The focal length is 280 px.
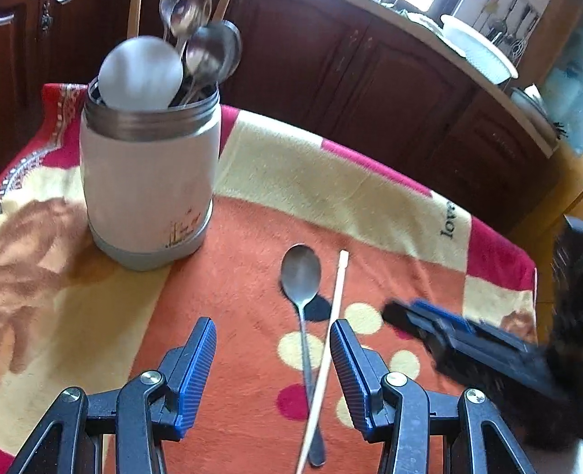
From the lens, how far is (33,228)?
6.67 inches

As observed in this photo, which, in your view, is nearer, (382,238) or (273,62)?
(382,238)

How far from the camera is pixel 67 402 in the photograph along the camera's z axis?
2.04 inches

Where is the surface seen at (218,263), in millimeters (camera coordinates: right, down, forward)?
(-59, 21, 222)

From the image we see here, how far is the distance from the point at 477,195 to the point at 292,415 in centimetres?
119.9

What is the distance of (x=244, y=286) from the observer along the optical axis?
0.716 ft

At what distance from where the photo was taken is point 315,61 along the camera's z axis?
768 mm

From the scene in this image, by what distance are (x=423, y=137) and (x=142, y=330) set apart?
103.1cm

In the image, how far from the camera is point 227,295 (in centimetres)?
20.8

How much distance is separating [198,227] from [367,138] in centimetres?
89.4

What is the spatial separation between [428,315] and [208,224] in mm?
180

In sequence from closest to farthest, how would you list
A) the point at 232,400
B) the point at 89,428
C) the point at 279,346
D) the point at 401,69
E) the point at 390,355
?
the point at 89,428, the point at 232,400, the point at 279,346, the point at 390,355, the point at 401,69

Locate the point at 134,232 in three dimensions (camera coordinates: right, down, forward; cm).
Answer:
(-10.2, -0.5, 16.3)

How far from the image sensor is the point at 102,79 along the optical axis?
0.403ft

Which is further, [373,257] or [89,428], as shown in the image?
[373,257]

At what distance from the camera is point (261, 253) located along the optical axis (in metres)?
0.243

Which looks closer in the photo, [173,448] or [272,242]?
[173,448]

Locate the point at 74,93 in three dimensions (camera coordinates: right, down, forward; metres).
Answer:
(-0.254, -0.182, 0.230)

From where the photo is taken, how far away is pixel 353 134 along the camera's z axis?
948mm

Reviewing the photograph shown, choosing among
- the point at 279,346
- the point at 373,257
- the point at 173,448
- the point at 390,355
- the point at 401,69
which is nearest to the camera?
the point at 173,448

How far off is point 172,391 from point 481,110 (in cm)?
110.4

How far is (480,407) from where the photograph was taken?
0.191 feet
